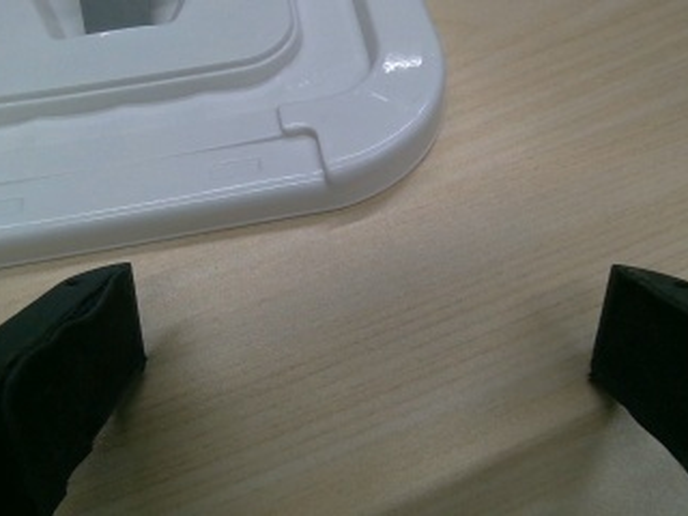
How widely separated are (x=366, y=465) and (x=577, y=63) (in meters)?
0.13

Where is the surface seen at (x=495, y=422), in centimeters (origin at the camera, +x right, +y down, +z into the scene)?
(3.0, 3.3, 9.5)

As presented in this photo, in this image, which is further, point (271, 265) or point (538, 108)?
point (538, 108)

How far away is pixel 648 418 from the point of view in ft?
0.26

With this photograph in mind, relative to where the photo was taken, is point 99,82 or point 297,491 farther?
point 99,82

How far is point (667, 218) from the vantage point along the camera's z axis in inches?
4.62

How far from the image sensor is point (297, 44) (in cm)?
12.7

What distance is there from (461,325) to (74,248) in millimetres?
90

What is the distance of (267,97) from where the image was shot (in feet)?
0.40

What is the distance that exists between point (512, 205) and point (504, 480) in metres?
0.06

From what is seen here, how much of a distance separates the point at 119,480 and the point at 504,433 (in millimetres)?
76

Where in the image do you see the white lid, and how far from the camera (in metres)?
[136, 130], 0.116 metres

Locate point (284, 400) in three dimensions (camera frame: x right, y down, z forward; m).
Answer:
(-0.012, 0.029, 0.096)

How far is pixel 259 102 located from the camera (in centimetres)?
12.1

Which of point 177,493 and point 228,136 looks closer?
point 177,493

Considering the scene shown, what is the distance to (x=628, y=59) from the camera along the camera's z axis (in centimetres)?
14.1

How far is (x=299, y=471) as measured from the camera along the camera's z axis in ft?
0.29

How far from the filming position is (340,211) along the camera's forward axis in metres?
0.12
